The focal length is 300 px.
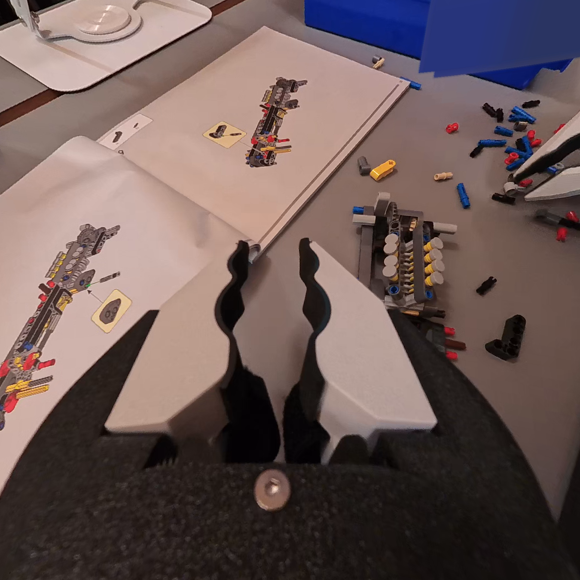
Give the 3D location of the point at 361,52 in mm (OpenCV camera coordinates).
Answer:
(83, -278, 348)

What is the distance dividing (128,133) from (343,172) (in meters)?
0.20

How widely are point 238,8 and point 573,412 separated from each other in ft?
1.76

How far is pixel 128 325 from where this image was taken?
175 millimetres

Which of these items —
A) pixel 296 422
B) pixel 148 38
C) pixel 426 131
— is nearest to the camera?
pixel 296 422

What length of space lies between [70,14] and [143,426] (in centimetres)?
52.4

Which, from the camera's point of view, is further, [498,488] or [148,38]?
[148,38]

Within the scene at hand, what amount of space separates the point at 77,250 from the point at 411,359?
225 mm

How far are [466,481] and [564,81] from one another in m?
0.47

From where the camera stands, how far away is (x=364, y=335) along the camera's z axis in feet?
0.29

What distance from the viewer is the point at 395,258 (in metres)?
0.18

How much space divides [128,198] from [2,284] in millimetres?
101

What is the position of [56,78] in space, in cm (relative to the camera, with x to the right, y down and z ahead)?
(-24.5, -22.2, 29.8)

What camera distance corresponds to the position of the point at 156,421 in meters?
0.06

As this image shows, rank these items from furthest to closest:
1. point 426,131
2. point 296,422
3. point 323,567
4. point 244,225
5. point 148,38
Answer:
point 148,38
point 426,131
point 244,225
point 296,422
point 323,567

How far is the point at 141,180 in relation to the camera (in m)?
0.23

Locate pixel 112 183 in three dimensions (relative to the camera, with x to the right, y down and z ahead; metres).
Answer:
(-0.138, -0.083, 0.227)

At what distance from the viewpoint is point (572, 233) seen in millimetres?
245

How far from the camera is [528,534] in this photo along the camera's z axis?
2.01 inches

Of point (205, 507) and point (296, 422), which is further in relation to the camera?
point (296, 422)

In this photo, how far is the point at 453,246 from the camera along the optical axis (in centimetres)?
23.4

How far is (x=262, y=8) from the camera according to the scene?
385 mm

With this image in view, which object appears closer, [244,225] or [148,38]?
[244,225]
